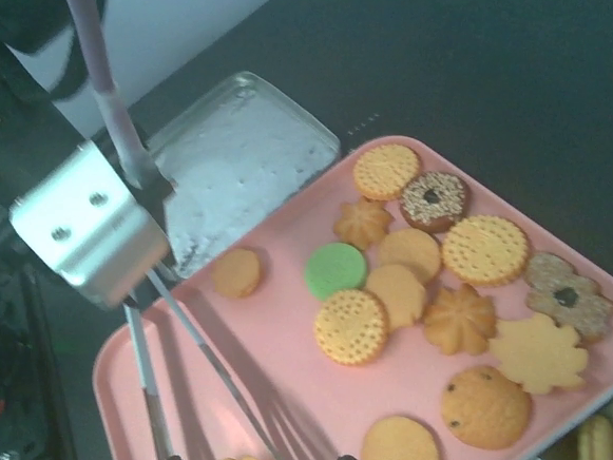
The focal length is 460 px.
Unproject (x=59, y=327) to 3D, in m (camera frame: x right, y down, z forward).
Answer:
(-0.217, 0.086, 0.379)

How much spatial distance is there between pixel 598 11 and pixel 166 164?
0.379 metres

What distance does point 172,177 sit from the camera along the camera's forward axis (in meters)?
0.424

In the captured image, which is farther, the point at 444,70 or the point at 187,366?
the point at 444,70

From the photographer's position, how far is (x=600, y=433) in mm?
206

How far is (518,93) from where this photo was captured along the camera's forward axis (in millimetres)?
353

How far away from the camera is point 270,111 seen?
42.6 cm

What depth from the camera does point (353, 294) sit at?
28.7 centimetres

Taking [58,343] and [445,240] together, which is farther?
[58,343]

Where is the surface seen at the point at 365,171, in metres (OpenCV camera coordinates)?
(0.042, -0.043, 0.341)

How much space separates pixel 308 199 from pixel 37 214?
215 mm

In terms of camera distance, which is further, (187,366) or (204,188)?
(204,188)

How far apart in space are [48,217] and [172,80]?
392mm

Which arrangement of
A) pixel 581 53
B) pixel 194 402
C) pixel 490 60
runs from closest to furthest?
pixel 194 402 < pixel 581 53 < pixel 490 60

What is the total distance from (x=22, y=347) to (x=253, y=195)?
23.6cm

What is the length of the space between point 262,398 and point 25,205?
186mm

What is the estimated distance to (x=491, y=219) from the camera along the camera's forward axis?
294mm

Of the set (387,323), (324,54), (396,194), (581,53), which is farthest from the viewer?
(324,54)

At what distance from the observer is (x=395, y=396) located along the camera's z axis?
0.882 ft

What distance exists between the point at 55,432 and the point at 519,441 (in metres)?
0.308

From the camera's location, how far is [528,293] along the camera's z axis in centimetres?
27.1

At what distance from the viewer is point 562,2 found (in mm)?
387

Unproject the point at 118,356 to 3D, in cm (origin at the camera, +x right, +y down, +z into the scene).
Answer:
(-14.6, 9.8, 34.0)
